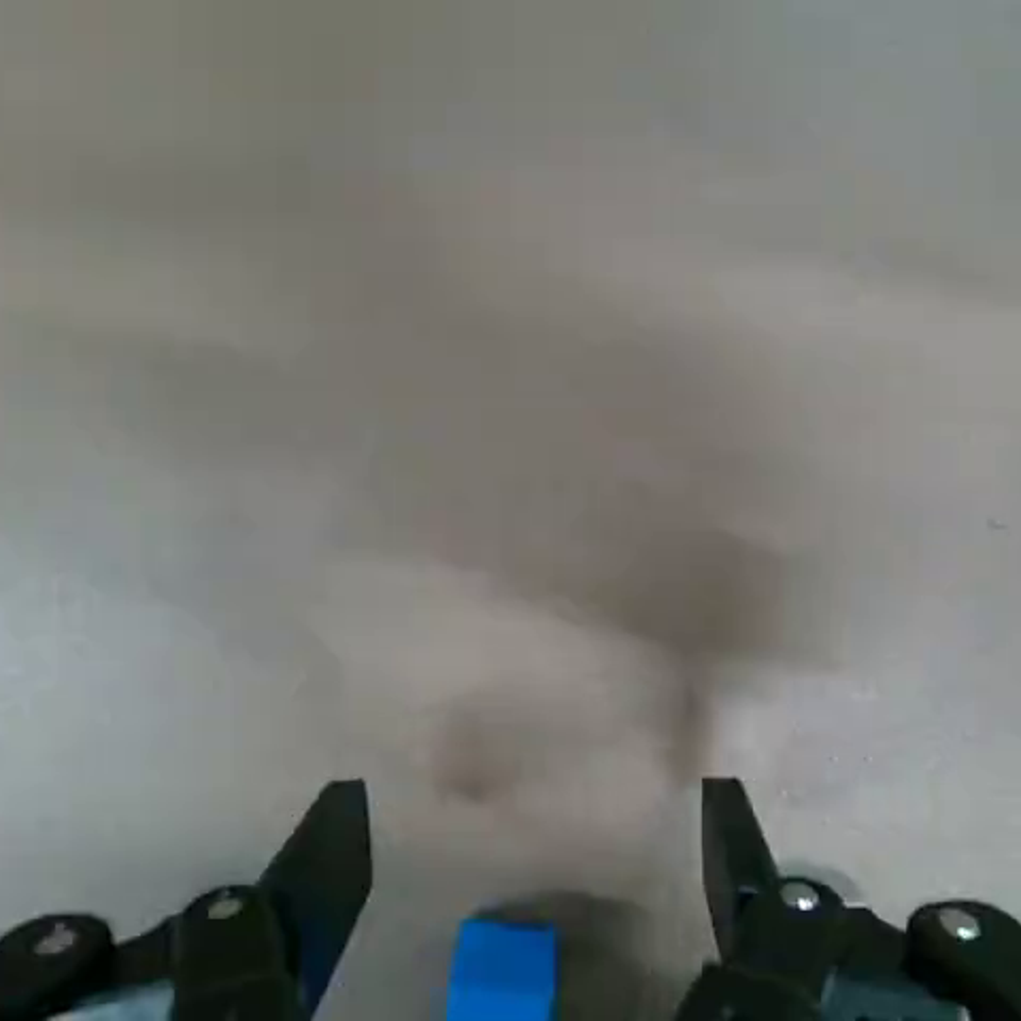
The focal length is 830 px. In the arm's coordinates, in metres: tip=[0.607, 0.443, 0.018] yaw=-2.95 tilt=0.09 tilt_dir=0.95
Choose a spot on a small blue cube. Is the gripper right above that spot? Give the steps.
Small blue cube: pixel (505, 966)
Spot straight below the gripper: (546, 778)
Offset right in the image ≈ -0.006 m
Offset up in the image ≈ -0.031 m
Image right, in the arm's axes = (cos(yaw), sin(yaw)) = (cos(-2.95), sin(-2.95)) = (-0.982, -0.190)
Image up, in the arm's axes = (-sin(yaw), cos(yaw)) = (0.190, -0.982)
Move = offset right * image right + offset up * image up = -0.006 * (-0.982, -0.190) + (-0.031) * (0.190, -0.982) = (0.000, 0.032) m
Target = tip + move = (0.607, 0.443) + (0.000, 0.032) = (0.607, 0.475) m
Length of the move = sqrt(0.000^2 + 0.032^2) = 0.032 m
Lined up (within 0.02 m)? 0.032 >= 0.02, so no
